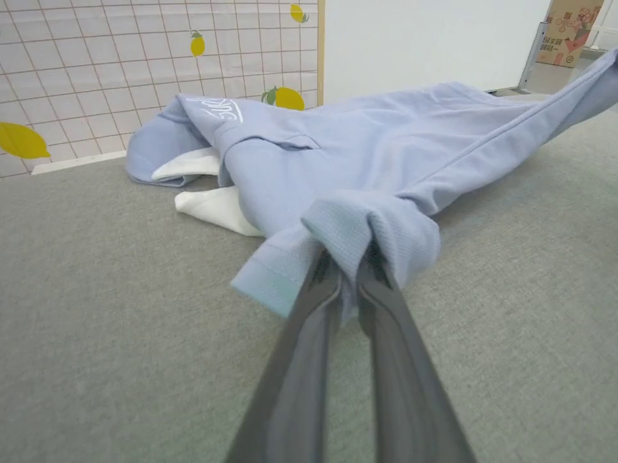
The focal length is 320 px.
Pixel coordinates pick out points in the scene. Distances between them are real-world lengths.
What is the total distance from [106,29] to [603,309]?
817 mm

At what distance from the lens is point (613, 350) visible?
0.480 feet

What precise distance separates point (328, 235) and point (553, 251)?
19.4 centimetres

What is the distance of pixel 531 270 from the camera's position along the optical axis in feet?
0.60

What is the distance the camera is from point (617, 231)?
0.21 meters

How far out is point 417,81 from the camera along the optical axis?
1.10 meters

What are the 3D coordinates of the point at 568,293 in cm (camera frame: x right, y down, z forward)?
(15.4, 3.7, 17.0)

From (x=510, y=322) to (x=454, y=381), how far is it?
0.05m

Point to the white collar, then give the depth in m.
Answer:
(210,205), 0.215 m

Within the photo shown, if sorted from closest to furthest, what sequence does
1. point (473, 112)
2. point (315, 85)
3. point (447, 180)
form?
point (447, 180) < point (473, 112) < point (315, 85)

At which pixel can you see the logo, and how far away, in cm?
(224, 110), 27.1 cm

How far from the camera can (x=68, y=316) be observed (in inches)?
6.49

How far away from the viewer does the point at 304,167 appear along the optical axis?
0.24 metres

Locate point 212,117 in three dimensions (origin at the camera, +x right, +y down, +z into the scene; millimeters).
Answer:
(-78, -94, 259)

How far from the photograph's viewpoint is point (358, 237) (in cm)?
8.6

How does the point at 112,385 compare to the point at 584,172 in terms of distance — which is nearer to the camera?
the point at 112,385

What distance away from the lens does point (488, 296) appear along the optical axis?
16.9 centimetres

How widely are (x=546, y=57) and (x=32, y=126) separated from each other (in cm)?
311.7

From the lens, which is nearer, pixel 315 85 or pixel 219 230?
pixel 219 230
